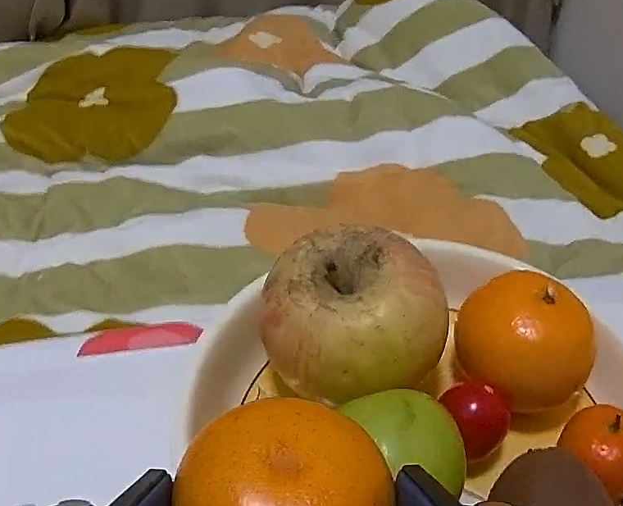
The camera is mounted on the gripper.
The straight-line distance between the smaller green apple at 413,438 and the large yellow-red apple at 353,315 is 48 millimeters.
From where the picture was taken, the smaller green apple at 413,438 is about 181 millimeters away.
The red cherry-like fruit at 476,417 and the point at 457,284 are 88 millimeters apart.
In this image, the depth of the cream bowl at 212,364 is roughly 228 millimeters.
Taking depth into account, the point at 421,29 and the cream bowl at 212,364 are 878 millimeters apart.
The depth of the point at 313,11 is 1147 millimeters.
